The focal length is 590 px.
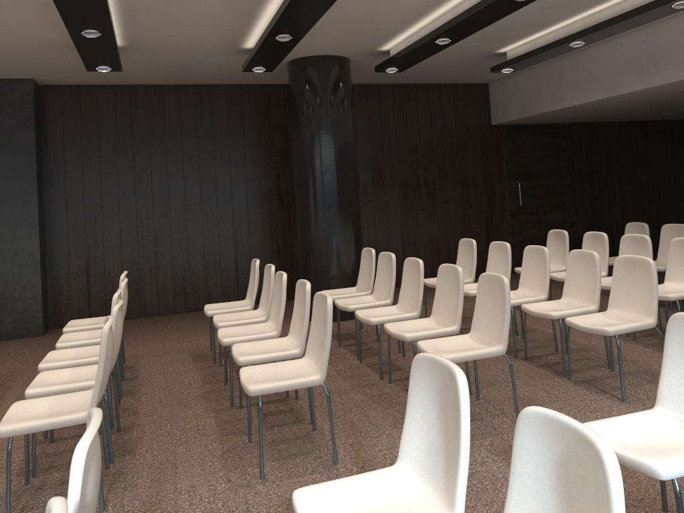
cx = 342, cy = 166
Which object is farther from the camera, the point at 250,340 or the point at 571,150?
the point at 571,150

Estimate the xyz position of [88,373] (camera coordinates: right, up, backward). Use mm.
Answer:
(-1613, -1322, -3726)

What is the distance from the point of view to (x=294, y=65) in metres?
7.11

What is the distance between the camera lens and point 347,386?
454 centimetres

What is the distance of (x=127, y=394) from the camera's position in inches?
185

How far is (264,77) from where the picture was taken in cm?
809

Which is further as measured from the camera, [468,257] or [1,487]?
[468,257]

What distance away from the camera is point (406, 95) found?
923 cm

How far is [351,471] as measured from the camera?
3156 millimetres

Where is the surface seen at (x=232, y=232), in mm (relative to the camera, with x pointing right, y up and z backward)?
(-1550, -941, -8256)

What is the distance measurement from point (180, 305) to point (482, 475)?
5772 millimetres

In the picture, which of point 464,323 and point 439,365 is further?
point 464,323

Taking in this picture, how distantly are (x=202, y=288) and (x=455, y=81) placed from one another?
4958 mm

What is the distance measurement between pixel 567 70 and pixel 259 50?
4.43 meters

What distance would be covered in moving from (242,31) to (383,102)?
3716mm

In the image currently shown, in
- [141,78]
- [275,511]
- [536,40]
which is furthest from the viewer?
[141,78]

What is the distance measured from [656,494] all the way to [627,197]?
8568mm

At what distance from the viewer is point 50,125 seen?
763 cm

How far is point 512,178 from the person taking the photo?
9.76 m

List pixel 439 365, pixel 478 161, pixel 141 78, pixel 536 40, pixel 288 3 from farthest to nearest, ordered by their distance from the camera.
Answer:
pixel 478 161 → pixel 141 78 → pixel 536 40 → pixel 288 3 → pixel 439 365

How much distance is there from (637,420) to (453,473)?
106 cm

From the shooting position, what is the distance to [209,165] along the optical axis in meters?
8.22

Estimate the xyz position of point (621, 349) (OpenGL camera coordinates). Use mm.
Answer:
(2414, -1579, -5055)
